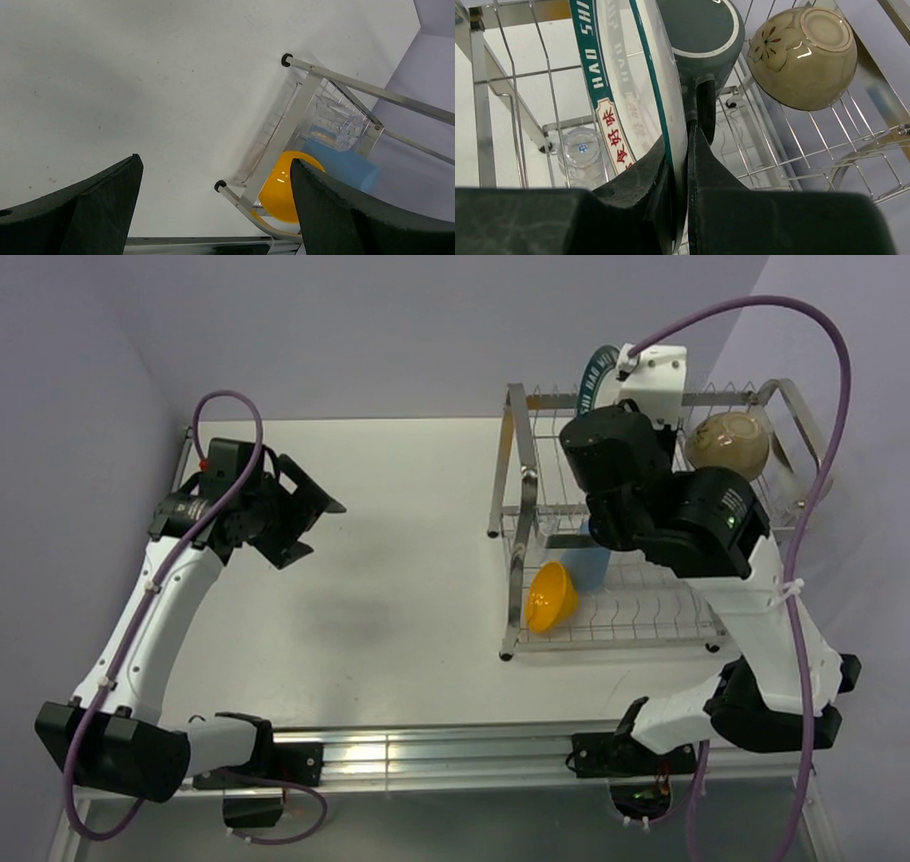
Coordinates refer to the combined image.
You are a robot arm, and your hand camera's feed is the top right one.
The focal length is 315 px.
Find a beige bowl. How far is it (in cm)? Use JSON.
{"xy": [804, 53], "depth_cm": 27.9}
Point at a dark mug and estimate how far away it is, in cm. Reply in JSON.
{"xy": [700, 26], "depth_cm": 22.1}
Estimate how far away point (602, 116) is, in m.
0.26
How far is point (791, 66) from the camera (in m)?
0.28
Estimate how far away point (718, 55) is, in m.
0.21
